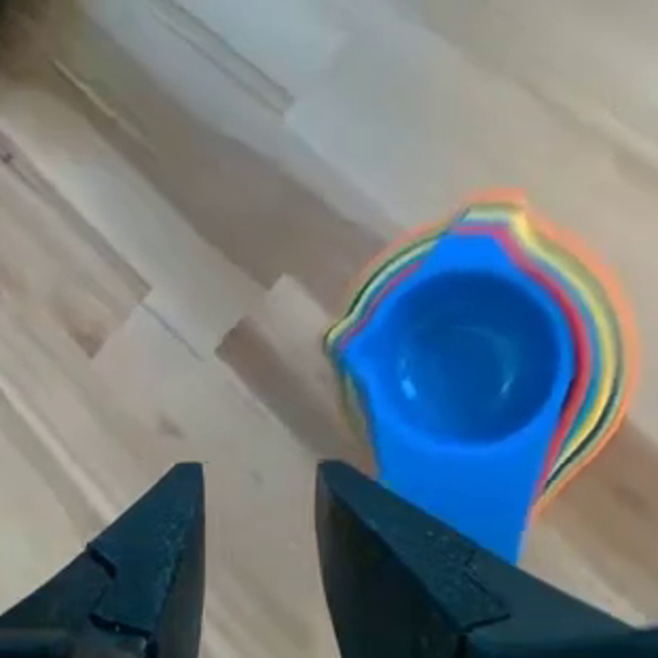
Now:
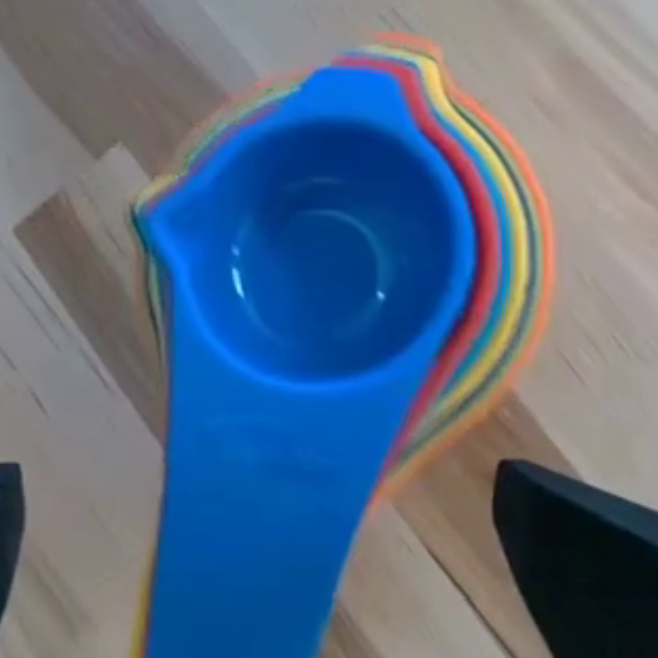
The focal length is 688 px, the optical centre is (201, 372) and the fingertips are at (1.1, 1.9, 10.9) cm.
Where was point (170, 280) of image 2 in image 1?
[366, 391]
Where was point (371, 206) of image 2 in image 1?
[495, 322]
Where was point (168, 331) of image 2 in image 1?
[369, 425]
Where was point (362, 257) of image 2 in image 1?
[494, 357]
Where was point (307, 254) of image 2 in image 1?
[456, 360]
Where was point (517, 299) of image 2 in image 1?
[609, 370]
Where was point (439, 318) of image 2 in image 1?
[554, 394]
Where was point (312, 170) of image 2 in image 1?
[450, 303]
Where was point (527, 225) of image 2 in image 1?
[608, 318]
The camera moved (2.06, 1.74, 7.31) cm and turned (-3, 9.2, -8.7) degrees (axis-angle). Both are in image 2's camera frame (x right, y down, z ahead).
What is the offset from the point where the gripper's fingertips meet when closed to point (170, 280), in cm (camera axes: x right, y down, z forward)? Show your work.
Same point in image 1: (366, 391)
Lens distortion: small
Without the rotation = (366, 391) rotated by (3, -9.2, 8.7) degrees = (251, 371)
Parallax in y = 371 - 280 = 91 px
Pixels from centre = 371 - 372 = -1 px
Depth = (focal length * move down - pixels from centre * move ahead) / parallax = (688 * 1.74 - (-1) * 7.31) / 91 = (1197.12 - (-7.31)) / 91 = 1204.43 / 91 = 13.2 cm
Right of the camera = (x - centre x) * depth / focal length = (170 - 201) * 13.2 / 688 = -0.6 cm
Down from the camera = (y - centre y) * depth / focal length = (280 - 372) * 13.2 / 688 = -1.8 cm
Offset = (right, down, depth) - fingertips = (-0.6, -1.8, 13.2) - (1.1, 1.9, 10.9) = (-1.7, -3.7, 2.3) cm
Is that point where the fingertips would close? no
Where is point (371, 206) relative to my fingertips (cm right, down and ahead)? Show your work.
Same point in image 1: (495, 322)
Lens distortion: small
Without the rotation = (495, 322) rotated by (3, -9.2, 8.7) degrees = (379, 324)
Parallax in y = 324 - 206 = 118 px
Pixels from centre = 324 - 372 = -48 px
Depth = (focal length * move down - pixels from centre * move ahead) / parallax = (688 * 1.74 - (-48) * 7.31) / 118 = (1197.12 - (-350.88)) / 118 = 1548 / 118 = 13.1 cm
Right of the camera = (x - centre x) * depth / focal length = (371 - 201) * 13.1 / 688 = 3.2 cm
Down from the camera = (y - centre y) * depth / focal length = (206 - 372) * 13.1 / 688 = -3.2 cm
Offset = (right, down, depth) - fingertips = (3.2, -3.2, 13.1) - (1.1, 1.9, 10.9) = (2.1, -5.1, 2.2) cm
Is that point where the fingertips would close? no
